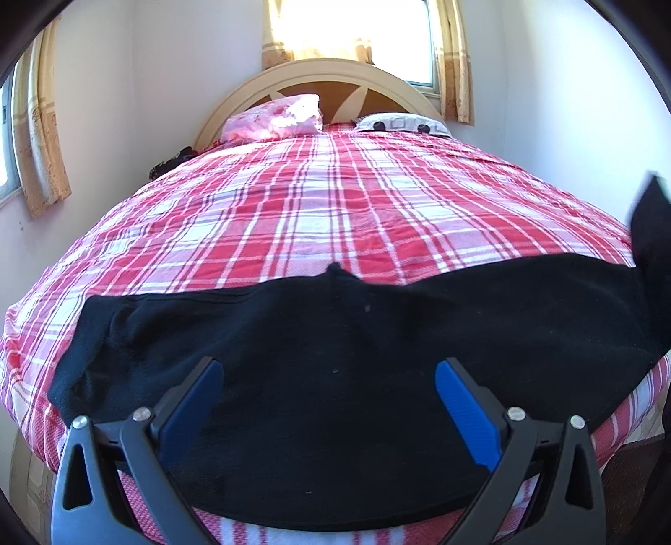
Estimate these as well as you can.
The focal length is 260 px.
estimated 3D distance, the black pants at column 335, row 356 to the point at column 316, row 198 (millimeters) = 294
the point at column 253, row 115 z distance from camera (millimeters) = 1092
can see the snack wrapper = false
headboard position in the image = column 335, row 69
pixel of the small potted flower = not in frame
